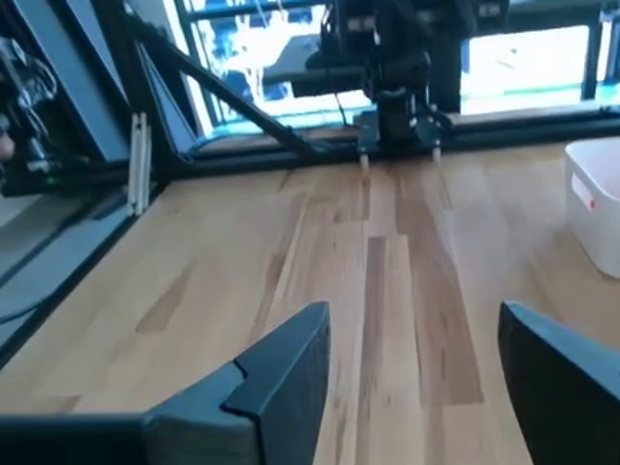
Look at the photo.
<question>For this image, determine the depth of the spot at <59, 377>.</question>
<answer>About 412 mm</answer>
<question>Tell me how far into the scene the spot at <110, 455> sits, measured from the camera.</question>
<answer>About 37 mm</answer>
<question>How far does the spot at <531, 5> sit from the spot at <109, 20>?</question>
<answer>About 807 mm</answer>
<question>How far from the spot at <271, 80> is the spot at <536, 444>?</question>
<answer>About 1008 mm</answer>
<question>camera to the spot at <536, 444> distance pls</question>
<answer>About 81 mm</answer>
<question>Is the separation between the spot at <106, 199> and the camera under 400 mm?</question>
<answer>No</answer>
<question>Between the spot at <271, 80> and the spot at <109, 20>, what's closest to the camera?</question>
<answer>The spot at <109, 20></answer>
